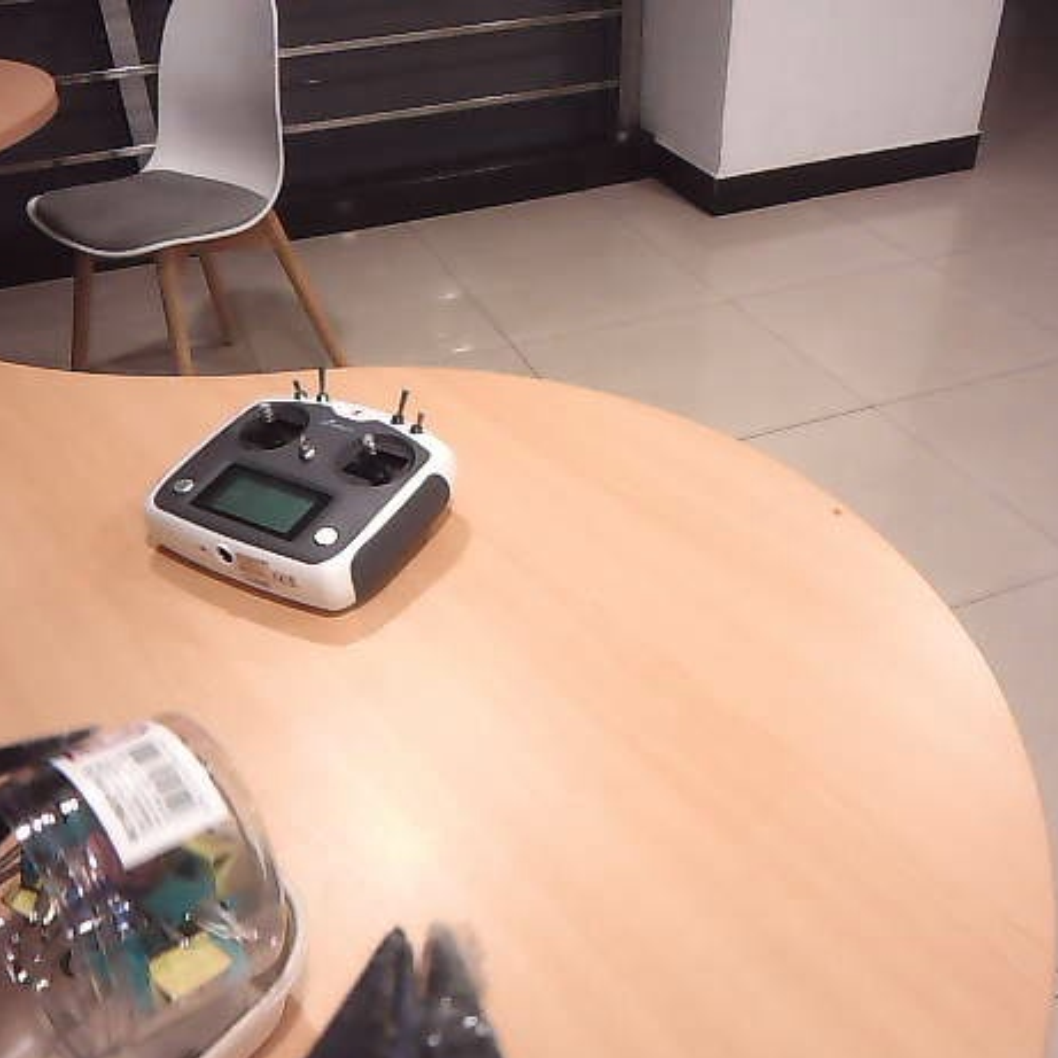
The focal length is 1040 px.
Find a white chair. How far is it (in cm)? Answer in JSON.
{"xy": [182, 159], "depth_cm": 230.3}
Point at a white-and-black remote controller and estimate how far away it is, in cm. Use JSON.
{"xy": [308, 496], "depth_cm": 66.0}
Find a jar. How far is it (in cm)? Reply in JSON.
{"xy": [127, 896], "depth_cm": 32.9}
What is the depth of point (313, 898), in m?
0.484
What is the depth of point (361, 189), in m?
3.283
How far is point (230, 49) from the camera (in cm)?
210.3
